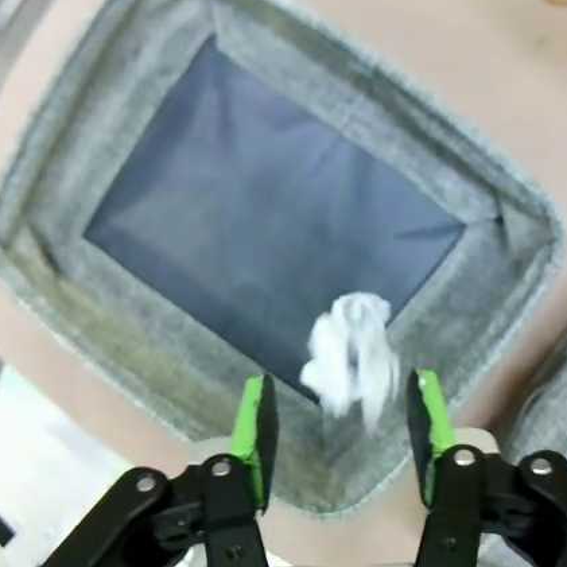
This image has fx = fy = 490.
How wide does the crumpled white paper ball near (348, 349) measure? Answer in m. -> It's about 0.062 m across.
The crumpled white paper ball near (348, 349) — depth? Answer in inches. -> I'd estimate 11.7 in.
